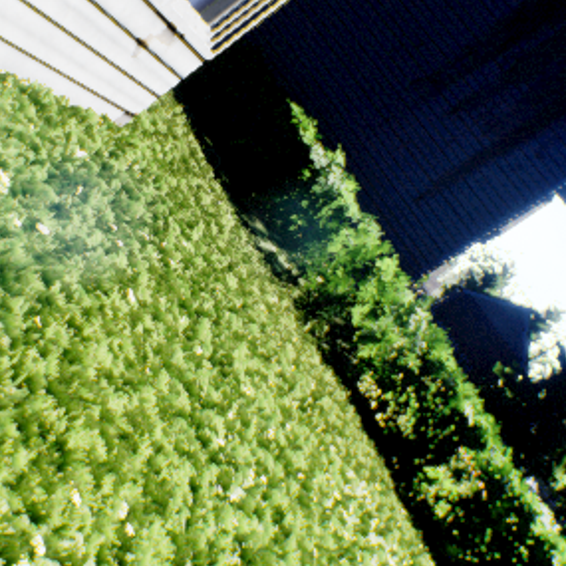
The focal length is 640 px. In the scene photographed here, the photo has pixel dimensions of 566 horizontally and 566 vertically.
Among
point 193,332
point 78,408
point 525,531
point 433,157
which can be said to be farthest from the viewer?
point 433,157

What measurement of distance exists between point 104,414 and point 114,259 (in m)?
1.10

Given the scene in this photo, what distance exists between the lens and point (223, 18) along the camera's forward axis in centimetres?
467

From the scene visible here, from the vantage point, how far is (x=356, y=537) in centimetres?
557

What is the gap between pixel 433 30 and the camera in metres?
13.1

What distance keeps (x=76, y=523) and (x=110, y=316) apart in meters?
1.16

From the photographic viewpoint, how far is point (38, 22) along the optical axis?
3270 millimetres

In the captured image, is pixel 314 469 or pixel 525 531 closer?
pixel 314 469

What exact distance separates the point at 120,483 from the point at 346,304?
7035 millimetres

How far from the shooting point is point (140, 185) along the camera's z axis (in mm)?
4538

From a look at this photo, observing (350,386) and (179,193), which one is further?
(350,386)

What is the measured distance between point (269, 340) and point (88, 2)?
361 centimetres

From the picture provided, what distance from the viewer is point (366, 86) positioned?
13.4 meters

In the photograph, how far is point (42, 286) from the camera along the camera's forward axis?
2805mm

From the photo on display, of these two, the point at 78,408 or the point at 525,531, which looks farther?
the point at 525,531

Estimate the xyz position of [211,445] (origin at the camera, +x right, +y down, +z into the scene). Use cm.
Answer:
(-43, 92, 372)

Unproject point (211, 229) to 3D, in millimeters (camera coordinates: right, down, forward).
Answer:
(-737, -551, 6269)

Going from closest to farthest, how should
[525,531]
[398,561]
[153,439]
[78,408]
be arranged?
[78,408]
[153,439]
[398,561]
[525,531]

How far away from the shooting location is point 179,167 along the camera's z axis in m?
6.36

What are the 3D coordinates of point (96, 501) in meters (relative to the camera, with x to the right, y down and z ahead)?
(-0.76, 0.86, 2.54)

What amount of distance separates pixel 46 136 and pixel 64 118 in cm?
48

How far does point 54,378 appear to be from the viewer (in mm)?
2577

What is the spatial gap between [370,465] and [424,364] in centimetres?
215
